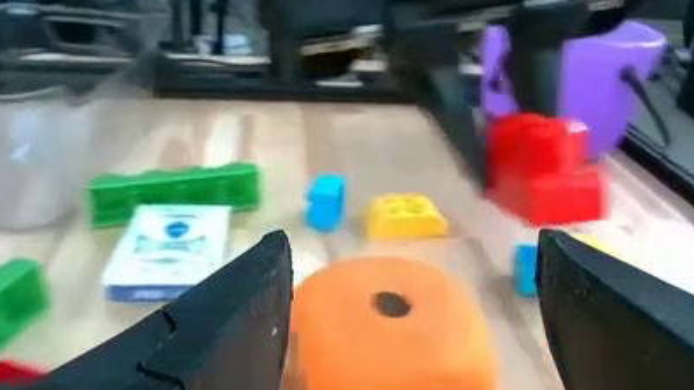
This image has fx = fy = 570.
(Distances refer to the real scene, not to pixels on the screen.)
How far from the spot at pixel (20, 294) is the spot at pixel (326, 226)? Roughly is fine.
206 mm
How far from the spot at pixel (444, 229) is the spot at pixel (684, 312)? Roughly is fine.
379 mm
How far from the spot at pixel (200, 277) is the spot at pixel (633, 189)? Roughly is fine.
415 mm
Can you tell how far the spot at pixel (633, 189) is from the camera? Roughly is fine.
540 mm
Would you say the spot at pixel (20, 294) sits under 200 mm away from the camera? (Y/N)
N
Let me know the depth of the spot at pixel (200, 277). Roughly is fine.
358 mm
depth check: the spot at pixel (326, 226) vs the spot at pixel (684, 312), which is farther
the spot at pixel (326, 226)
